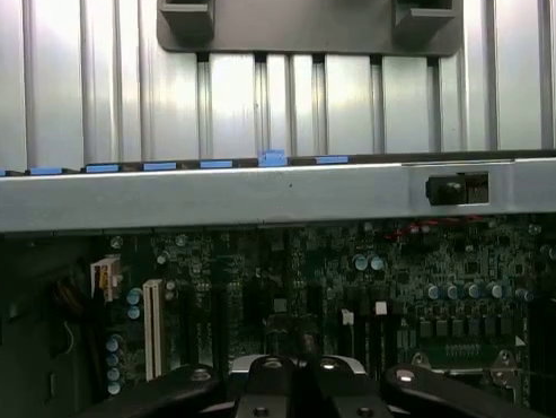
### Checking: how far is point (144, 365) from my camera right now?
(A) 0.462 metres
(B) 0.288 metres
(B)

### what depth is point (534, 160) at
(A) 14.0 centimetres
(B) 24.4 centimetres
(A)

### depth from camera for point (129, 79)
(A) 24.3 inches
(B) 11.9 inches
(B)

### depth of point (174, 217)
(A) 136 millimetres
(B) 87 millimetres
(A)

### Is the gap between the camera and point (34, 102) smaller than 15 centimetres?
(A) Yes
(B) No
(B)

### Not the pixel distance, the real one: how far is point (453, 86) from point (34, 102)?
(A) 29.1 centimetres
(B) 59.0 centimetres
(A)

